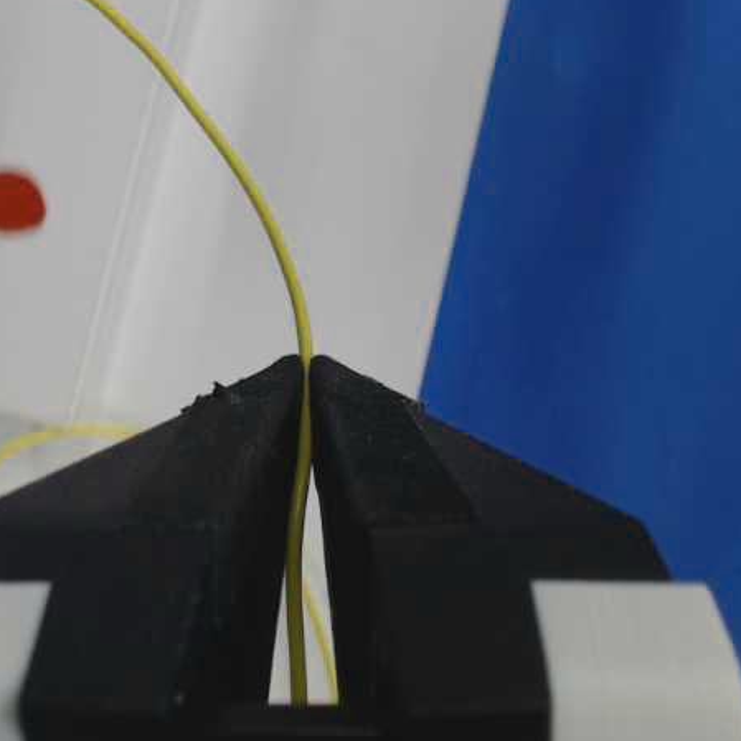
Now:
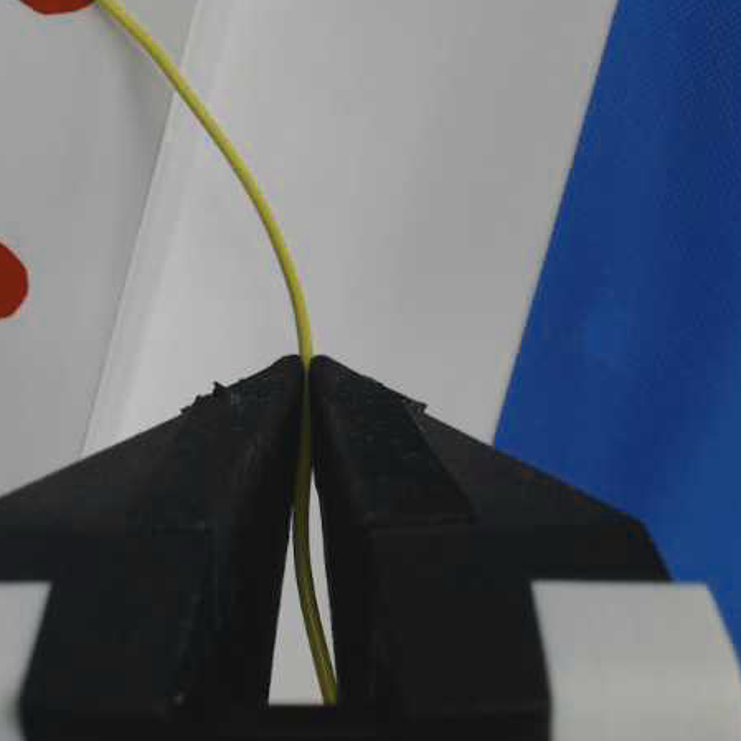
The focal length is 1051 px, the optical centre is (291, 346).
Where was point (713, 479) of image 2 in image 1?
[657, 183]
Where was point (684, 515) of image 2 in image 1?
[635, 214]
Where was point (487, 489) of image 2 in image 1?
on the gripper
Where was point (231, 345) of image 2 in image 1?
[261, 51]
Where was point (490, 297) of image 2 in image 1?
[466, 19]
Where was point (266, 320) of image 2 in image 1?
[288, 31]
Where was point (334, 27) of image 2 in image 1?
out of view
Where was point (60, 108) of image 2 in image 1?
out of view
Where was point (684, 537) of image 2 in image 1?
[636, 232]
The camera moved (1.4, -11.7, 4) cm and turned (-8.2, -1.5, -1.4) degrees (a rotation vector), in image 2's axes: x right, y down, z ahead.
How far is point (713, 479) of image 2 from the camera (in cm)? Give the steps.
In image 1: (657, 183)
Lens distortion: small
Without the rotation = (657, 183) rotated by (8.2, 1.5, 1.4) degrees = (707, 32)
Parallax in y = 32 - 479 = -447 px
Pixels from centre = 32 - 346 = -314 px
Depth = (focal length × move down - pixels from centre × move ahead) / parallax = (1051 × (-11.7) - (-314) × 4) / (-447) = (-12296.7 - (-1256)) / (-447) = -11040.7 / (-447) = 24.7 cm
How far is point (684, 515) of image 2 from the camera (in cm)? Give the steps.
In image 1: (635, 214)
Lens distortion: small
Without the rotation = (635, 214) rotated by (8.2, 1.5, 1.4) degrees = (681, 65)
Parallax in y = 65 - 515 = -450 px
Pixels from centre = 65 - 346 = -281 px
Depth = (focal length × move down - pixels from centre × move ahead) / parallax = (1051 × (-11.7) - (-281) × 4) / (-450) = (-12296.7 - (-1124)) / (-450) = -11172.7 / (-450) = 24.8 cm
